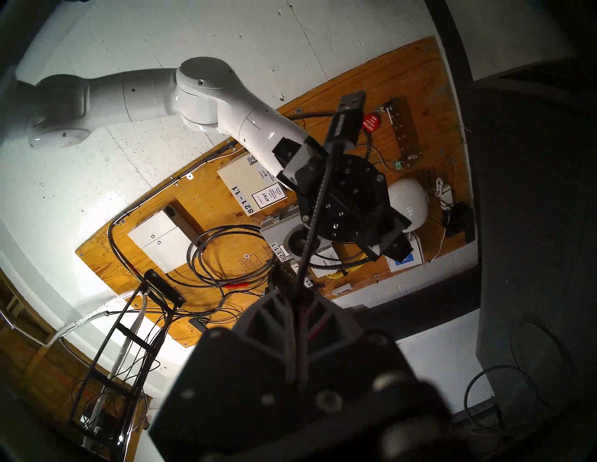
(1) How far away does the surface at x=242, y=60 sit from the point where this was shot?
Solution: Close to 34.2 inches.
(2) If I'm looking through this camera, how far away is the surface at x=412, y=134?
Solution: Approximately 40.3 inches.
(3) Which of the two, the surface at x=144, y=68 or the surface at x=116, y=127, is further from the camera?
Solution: The surface at x=116, y=127 sits farther back.
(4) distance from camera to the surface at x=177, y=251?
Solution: The camera is 48.3 inches from the surface at x=177, y=251.
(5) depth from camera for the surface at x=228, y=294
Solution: 58.6 inches or so.
